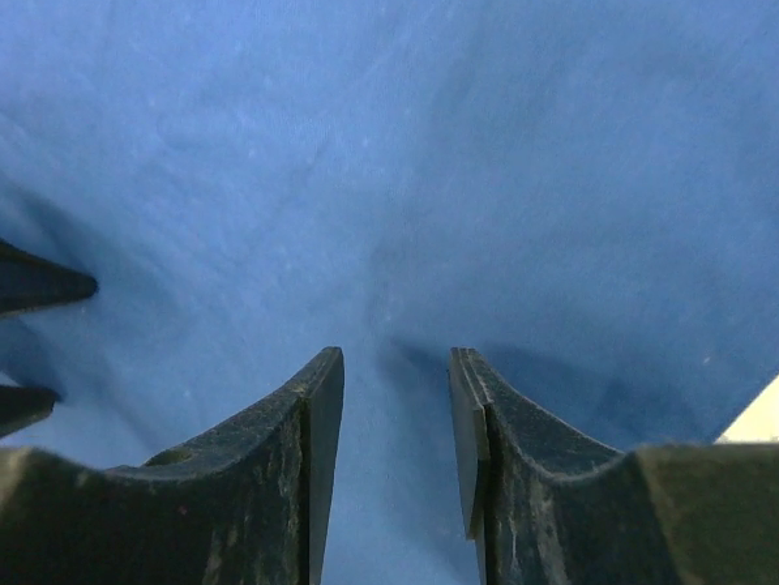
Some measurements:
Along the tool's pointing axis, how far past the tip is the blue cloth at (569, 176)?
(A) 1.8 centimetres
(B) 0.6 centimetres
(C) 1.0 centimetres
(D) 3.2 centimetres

(D)

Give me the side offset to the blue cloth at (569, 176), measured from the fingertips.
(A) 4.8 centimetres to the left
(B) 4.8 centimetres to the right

(B)

